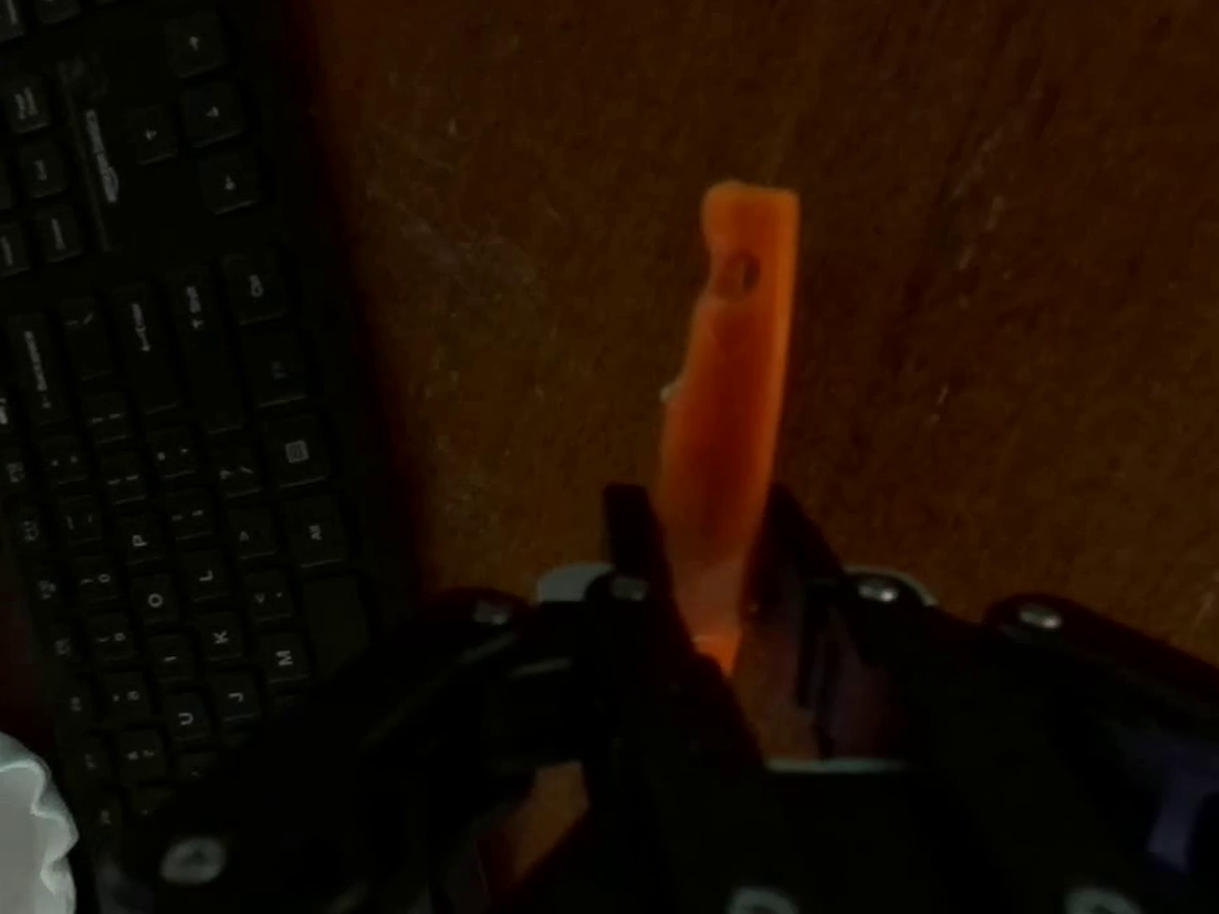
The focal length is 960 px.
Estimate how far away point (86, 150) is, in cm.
27.7
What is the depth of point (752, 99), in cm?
23.4
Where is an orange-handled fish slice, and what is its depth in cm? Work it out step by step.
Position in the image: (728, 388)
Opposite edges: (665, 418), (776, 434)
Size in pixels = sqrt((776 - 665)^2 + (434 - 418)^2) = 112 px
Real size ≈ 1.8 cm
Distance = focal length * real size / size in pixels = 960 * 1.8 / 112 = 15.4 cm
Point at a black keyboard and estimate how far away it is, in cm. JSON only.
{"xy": [98, 104], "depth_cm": 27.4}
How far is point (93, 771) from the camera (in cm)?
30.7
